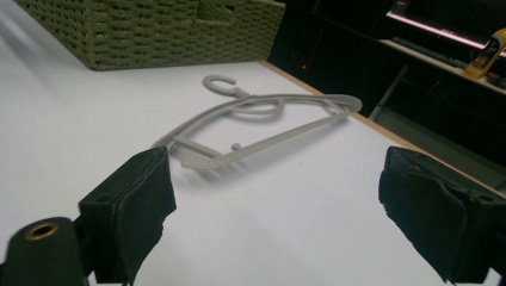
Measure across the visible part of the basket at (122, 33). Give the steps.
True span: about 38.4 cm
Edge pixels: (54, 35), (275, 35)
Span in the image = 275 - 54 = 221 px
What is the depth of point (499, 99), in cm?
89.0
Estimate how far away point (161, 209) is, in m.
0.085
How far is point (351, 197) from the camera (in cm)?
27.6
